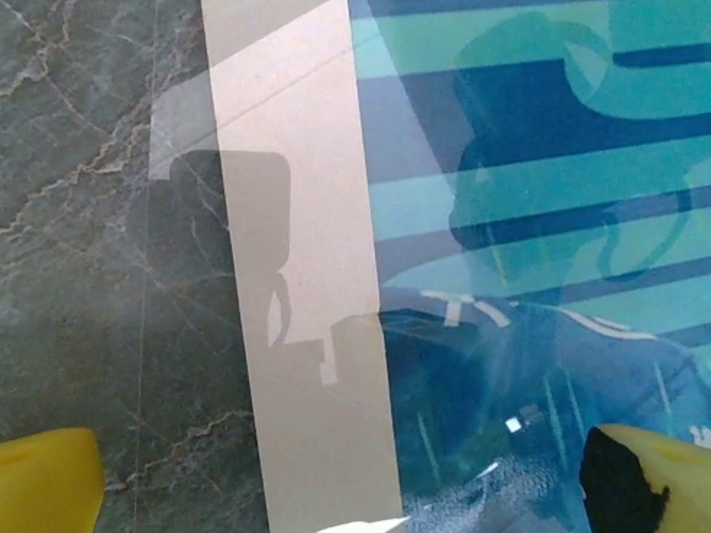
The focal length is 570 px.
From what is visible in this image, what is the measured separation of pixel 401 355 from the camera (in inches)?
4.22

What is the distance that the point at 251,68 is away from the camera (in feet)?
0.315

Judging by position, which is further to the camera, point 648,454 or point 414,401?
point 414,401

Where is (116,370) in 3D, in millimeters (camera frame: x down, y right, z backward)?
(18, -42, -98)

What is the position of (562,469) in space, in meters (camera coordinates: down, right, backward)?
(0.041, 0.042, -0.118)

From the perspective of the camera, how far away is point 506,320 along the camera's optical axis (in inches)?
4.39

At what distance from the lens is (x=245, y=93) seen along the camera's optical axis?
0.096m

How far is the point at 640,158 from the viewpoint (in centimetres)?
11.5

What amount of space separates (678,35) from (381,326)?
0.273 feet

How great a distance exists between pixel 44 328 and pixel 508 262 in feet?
0.277

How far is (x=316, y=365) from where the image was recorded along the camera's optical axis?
0.340ft

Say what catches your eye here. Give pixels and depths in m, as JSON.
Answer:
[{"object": "grey marbled table", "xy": [5, 186], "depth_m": 0.091}, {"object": "mat strip", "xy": [290, 186], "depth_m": 0.099}]

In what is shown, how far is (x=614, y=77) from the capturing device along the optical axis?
0.367 feet

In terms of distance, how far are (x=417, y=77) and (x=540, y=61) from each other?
0.082ft

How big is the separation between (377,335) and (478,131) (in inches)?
1.67

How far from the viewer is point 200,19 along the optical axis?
0.312 ft

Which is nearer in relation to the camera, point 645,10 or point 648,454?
point 648,454

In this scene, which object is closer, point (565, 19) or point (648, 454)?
point (648, 454)
